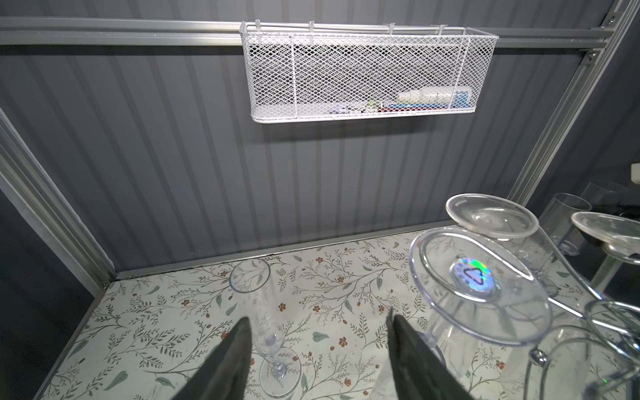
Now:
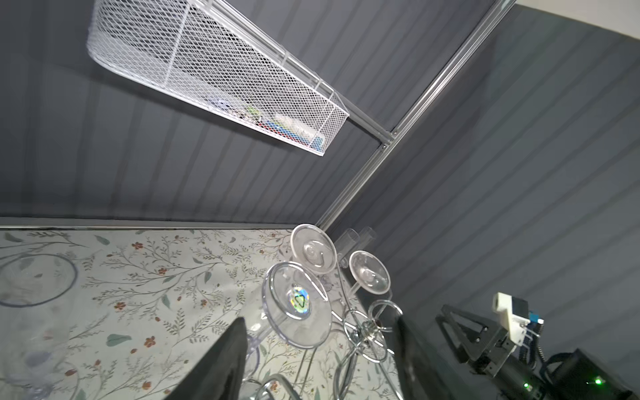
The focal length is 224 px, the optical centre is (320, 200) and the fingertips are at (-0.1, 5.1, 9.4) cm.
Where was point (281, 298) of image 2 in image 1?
[443, 274]
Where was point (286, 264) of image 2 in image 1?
[439, 233]
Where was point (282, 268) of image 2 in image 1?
[435, 239]
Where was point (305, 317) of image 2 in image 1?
[492, 298]
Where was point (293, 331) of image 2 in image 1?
[478, 318]
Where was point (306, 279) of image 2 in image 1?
[473, 246]
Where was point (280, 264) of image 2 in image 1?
[431, 236]
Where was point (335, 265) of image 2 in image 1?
[536, 231]
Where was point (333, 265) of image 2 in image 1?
[532, 230]
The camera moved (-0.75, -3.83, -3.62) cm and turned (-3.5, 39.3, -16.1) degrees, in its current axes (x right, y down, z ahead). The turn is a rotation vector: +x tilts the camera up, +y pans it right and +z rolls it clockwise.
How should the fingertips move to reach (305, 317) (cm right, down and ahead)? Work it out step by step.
Match in image 1: (492, 298)
Lens distortion: small, but non-square pixels can throw off triangulation
Depth by eye ≈ 18.4 cm
Right of the camera ≈ -1.2 cm
Down from the camera ≈ 9.0 cm
Offset = (right, down, depth) - fingertips = (-1.2, 9.0, 18.4) - (-0.1, 5.1, 9.4) = (-1.1, 3.9, 9.0) cm
Between the fingers? no
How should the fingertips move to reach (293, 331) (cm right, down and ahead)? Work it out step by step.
Match in image 1: (478, 318)
Lens distortion: small, but non-square pixels can throw off triangulation
Depth by eye ≈ 17.1 cm
Right of the camera ≈ -2.0 cm
Down from the camera ≈ 9.3 cm
Offset = (right, down, depth) - fingertips = (-2.0, 9.3, 17.1) - (-0.1, 5.1, 9.4) = (-1.9, 4.2, 7.7) cm
Between the fingers? no
